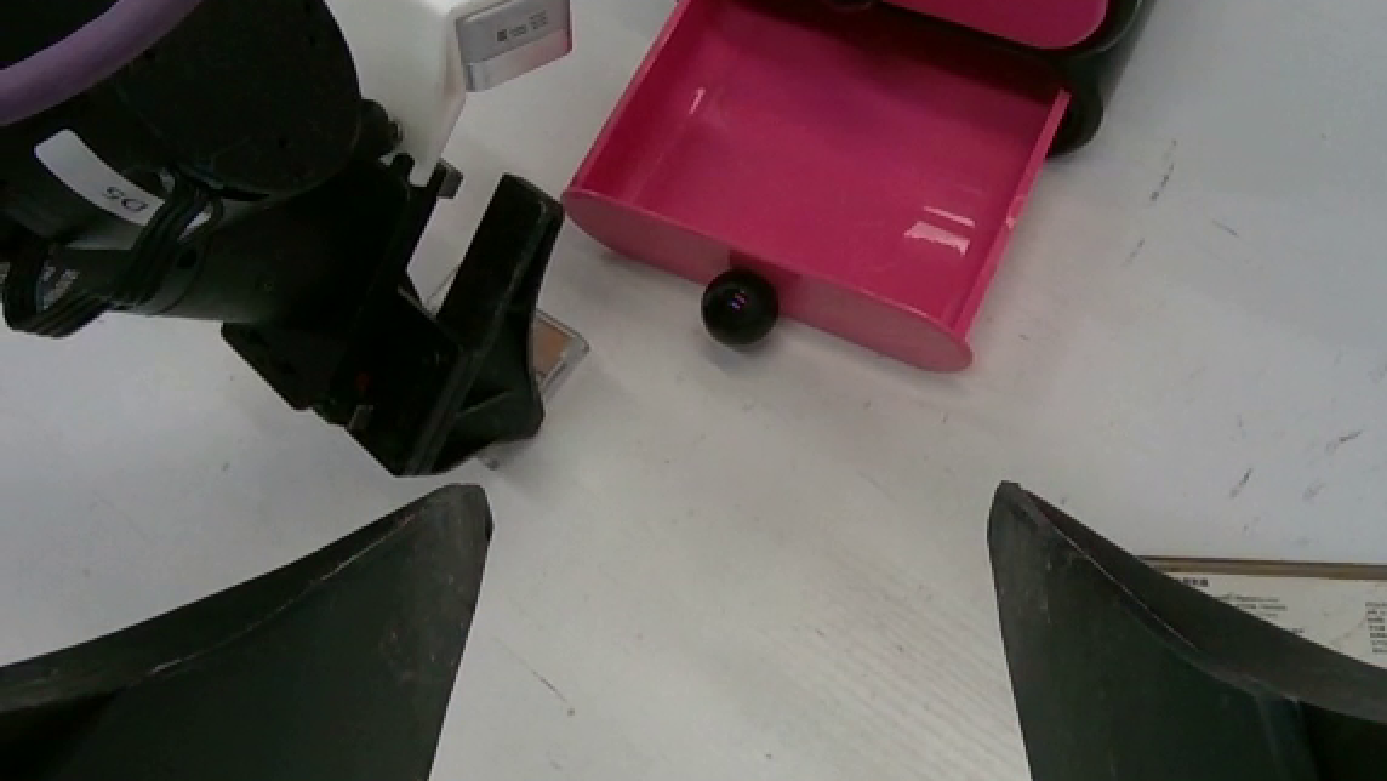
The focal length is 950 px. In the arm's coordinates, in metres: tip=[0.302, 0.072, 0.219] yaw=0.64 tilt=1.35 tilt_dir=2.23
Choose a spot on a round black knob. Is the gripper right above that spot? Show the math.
Round black knob: pixel (740, 306)
Spot straight below the gripper: (807, 709)
Offset right in the picture: about -0.022 m
Offset up in the picture: about 0.141 m
Picture right, in the arm's axes = (cos(yaw), sin(yaw)) = (cos(0.64), sin(0.64)) = (0.802, 0.597)
Picture up, in the arm's axes = (-sin(yaw), cos(yaw)) = (-0.597, 0.802)
Move = offset right * picture right + offset up * picture up = -0.022 * (0.802, 0.597) + 0.141 * (-0.597, 0.802) = (-0.102, 0.100) m
New position = tip + move = (0.302, 0.072) + (-0.102, 0.100) = (0.200, 0.172) m
Length of the move = sqrt((-0.102)^2 + 0.100^2) = 0.143 m
Lined up (within 0.02 m)? 0.143 >= 0.02, so no
